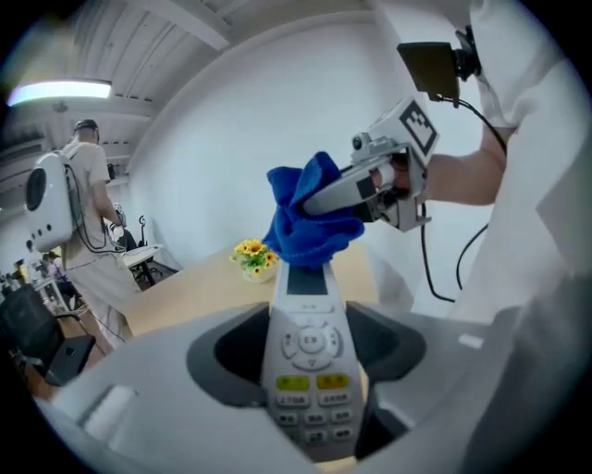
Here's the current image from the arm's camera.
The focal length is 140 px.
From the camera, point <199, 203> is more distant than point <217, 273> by 0.639 m.
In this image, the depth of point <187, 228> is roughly 1.460 m.
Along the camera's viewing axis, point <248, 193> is 1.046 m out.
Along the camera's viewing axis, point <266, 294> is 0.457 m out.
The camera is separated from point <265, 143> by 0.882 m.
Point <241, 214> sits 1.125 m from the camera.
